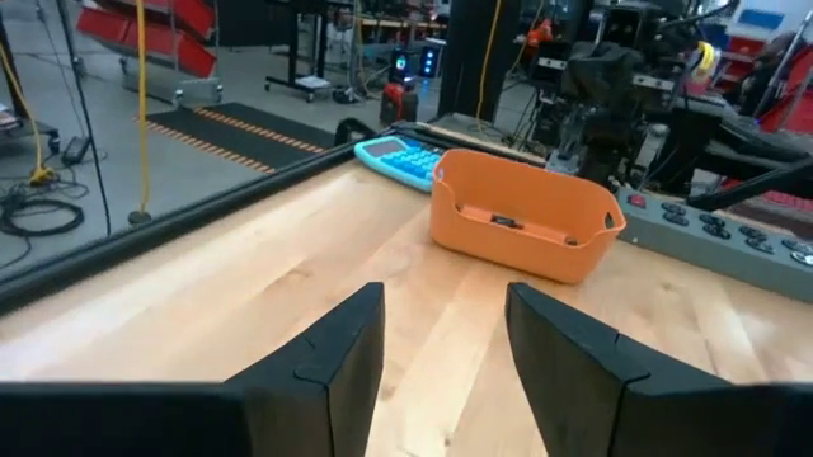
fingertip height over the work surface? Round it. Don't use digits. Seventeen centimetres
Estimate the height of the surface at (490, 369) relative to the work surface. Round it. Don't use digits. Zero centimetres
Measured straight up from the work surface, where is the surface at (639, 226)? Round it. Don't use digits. Three centimetres
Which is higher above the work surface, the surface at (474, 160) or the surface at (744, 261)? The surface at (474, 160)
